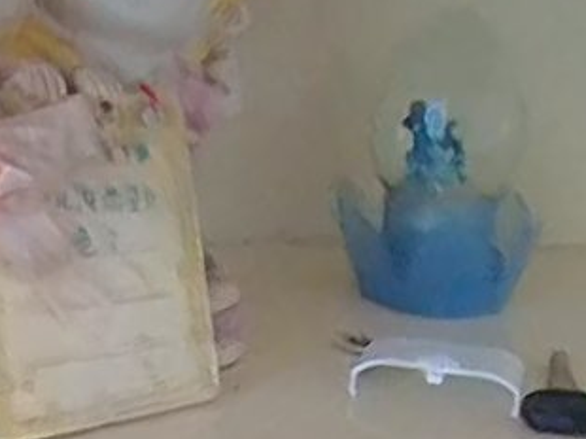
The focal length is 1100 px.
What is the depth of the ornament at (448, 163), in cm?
45.4
